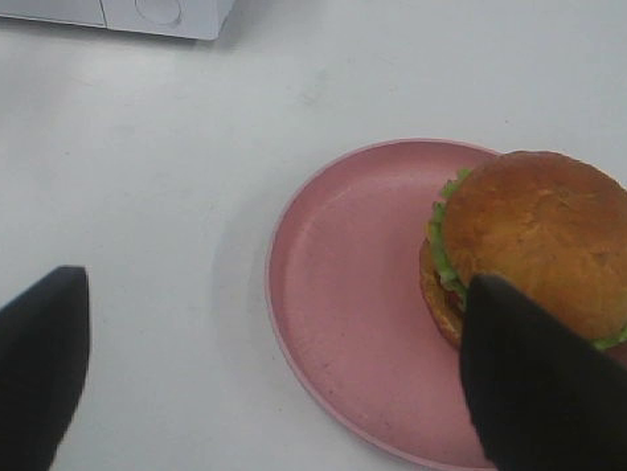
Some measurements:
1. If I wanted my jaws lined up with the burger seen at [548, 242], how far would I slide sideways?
Right 12.8 cm.
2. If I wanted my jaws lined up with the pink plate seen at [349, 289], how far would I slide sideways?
Right 4.4 cm.
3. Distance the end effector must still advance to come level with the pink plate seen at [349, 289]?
23.8 cm.
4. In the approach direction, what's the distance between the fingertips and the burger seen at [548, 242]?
17.3 cm.
